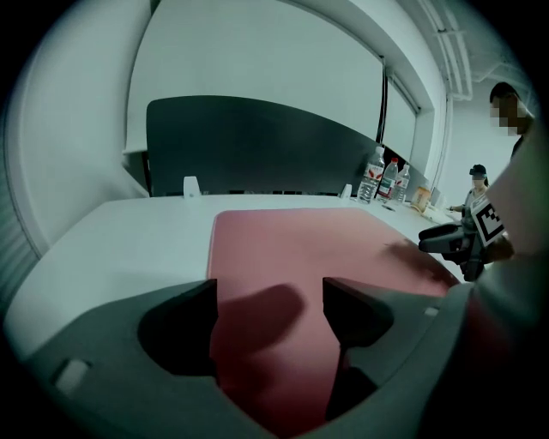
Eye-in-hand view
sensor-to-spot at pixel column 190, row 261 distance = 14.6 cm
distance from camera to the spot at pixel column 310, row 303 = 11.3 cm
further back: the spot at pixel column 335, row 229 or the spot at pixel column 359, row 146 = The spot at pixel column 359, row 146
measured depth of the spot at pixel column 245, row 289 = 12.2 cm
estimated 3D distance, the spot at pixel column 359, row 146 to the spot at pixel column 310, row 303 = 51.6 cm
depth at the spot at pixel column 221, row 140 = 27.1 cm
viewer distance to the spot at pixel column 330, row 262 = 16.7 cm
